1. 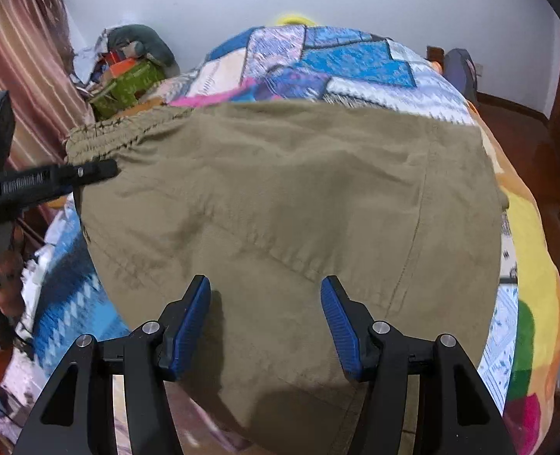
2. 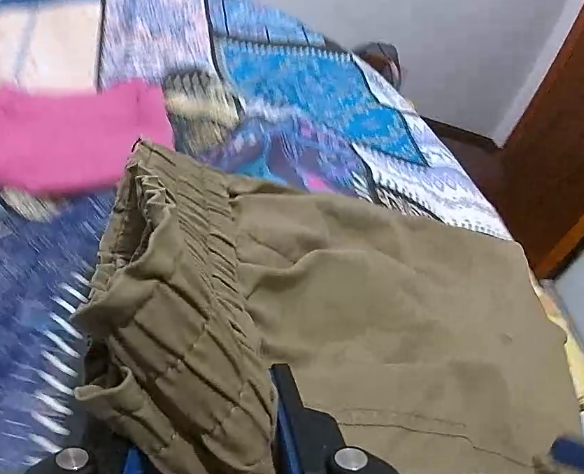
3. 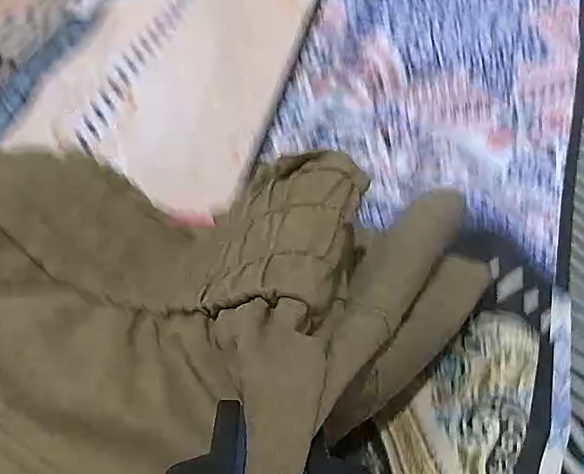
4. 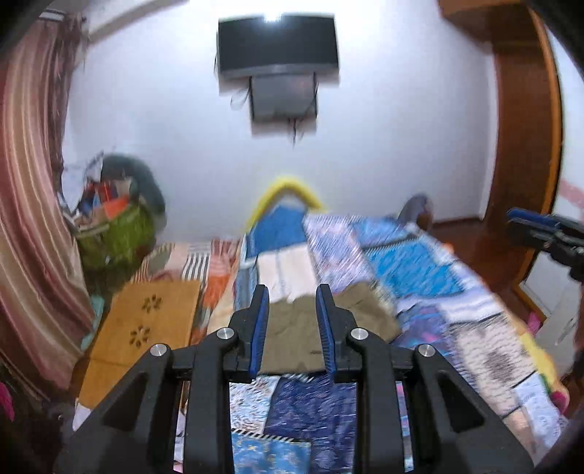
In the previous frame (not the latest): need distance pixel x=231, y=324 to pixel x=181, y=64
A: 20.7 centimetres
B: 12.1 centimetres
A
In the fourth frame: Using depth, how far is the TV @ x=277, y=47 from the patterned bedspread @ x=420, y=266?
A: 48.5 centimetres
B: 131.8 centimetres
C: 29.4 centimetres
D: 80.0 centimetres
B
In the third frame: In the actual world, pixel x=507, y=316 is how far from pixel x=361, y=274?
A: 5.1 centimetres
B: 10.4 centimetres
A
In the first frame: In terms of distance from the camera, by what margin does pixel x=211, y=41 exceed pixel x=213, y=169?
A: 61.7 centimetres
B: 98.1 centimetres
B
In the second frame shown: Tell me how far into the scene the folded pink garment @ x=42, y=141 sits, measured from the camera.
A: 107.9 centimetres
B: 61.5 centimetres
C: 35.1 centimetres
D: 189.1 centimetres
C
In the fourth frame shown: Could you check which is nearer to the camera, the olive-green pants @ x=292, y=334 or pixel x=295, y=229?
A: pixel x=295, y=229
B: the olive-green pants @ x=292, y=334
B
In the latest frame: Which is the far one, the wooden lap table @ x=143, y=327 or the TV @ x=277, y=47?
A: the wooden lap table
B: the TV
B
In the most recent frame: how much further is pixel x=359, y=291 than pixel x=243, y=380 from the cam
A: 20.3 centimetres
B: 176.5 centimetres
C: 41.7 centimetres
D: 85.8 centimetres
C
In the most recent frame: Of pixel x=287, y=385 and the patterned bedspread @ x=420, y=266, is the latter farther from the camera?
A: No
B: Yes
B
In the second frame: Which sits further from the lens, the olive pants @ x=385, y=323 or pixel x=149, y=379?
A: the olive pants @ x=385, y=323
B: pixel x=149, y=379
A
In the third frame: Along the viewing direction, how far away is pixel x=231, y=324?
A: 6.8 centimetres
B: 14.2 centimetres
B
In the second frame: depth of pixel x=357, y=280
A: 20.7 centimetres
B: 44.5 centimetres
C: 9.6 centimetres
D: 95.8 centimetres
A
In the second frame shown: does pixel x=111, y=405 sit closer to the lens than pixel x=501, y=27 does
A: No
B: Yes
B
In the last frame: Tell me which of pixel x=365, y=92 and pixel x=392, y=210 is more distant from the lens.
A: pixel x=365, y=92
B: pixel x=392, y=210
B
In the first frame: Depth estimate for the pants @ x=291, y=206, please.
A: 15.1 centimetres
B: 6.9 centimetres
A
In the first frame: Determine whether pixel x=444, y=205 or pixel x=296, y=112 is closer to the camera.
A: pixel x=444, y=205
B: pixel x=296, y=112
A
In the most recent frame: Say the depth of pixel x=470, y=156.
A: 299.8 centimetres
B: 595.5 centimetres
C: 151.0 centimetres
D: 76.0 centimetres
C
